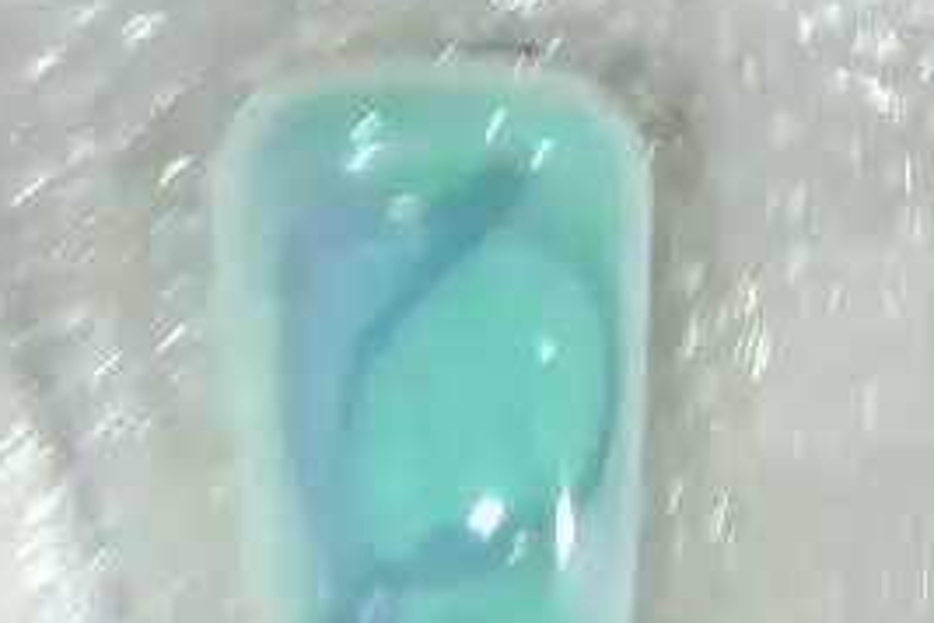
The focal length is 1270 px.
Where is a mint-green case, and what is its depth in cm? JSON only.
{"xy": [435, 502], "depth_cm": 19.2}
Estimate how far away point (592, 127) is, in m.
0.174
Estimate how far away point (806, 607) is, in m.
0.225
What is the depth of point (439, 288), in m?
0.179
